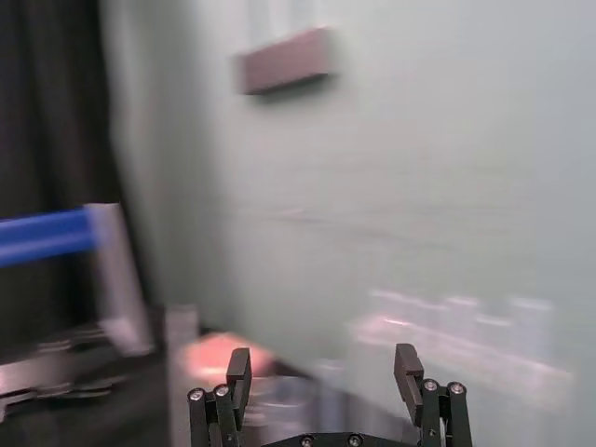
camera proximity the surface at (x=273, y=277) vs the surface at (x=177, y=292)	surface at (x=273, y=277)
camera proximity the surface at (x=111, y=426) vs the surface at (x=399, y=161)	surface at (x=111, y=426)
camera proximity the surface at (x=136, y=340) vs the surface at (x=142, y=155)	surface at (x=136, y=340)
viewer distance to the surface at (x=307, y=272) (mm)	926
